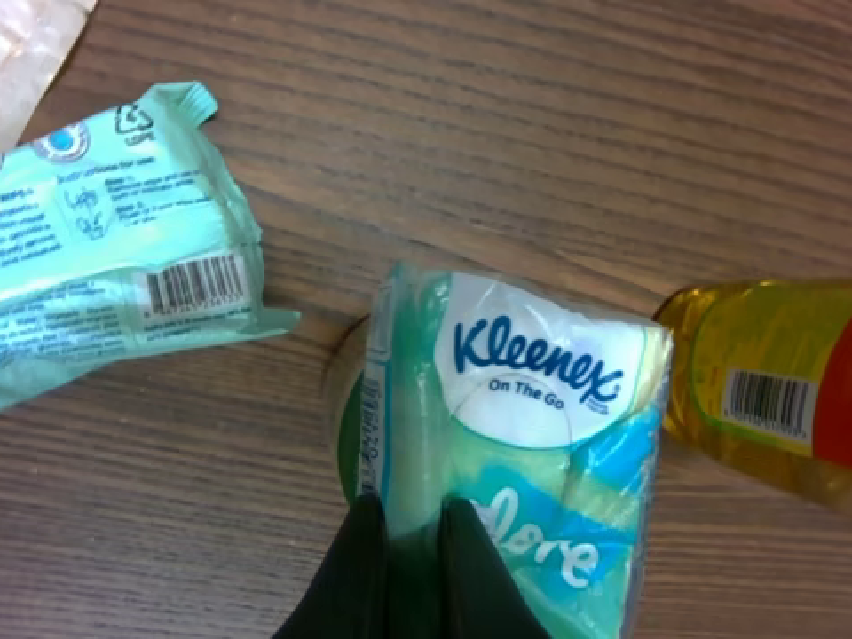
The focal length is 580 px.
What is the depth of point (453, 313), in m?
0.10
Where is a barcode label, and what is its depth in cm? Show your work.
Pixel: (767, 400)
Endpoints: (765, 432), (775, 375)
Span in the image = sqrt((775 - 765)**2 + (432 - 375)**2) = 58 px
Physical span ~ 1.6 cm
Distance from the camera = focal length * physical span / span in the image = 580 * 1.6 / 58 = 16.0 cm
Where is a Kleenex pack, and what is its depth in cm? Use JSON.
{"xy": [512, 389], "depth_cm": 9.8}
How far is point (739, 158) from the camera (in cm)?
22.3
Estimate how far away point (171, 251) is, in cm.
15.7
